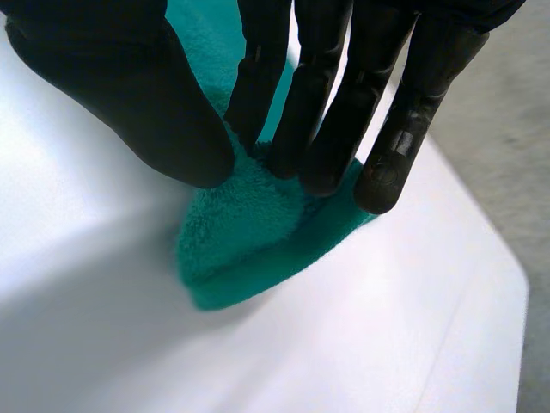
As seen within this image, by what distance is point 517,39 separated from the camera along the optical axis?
54.3 centimetres

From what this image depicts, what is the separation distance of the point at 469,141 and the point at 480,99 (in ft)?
0.251

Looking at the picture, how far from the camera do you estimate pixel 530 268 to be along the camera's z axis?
2.074ft

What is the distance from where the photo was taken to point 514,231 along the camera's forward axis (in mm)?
630

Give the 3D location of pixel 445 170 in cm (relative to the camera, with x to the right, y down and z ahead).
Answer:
(32.5, -6.2, 63.2)

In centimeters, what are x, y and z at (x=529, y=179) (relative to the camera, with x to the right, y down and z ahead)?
(45.4, -4.3, 59.1)

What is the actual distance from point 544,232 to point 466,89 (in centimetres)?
29.3

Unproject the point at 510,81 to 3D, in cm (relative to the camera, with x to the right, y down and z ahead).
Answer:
(40.2, -20.6, 56.5)

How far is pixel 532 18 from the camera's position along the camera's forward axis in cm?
52.5

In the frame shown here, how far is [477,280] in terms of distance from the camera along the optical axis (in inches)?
19.04

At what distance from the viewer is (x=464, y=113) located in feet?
2.034

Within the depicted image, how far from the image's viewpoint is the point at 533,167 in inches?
22.94

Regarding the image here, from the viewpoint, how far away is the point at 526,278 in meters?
0.640

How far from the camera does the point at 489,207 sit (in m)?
0.644

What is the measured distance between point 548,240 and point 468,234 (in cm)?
18.9
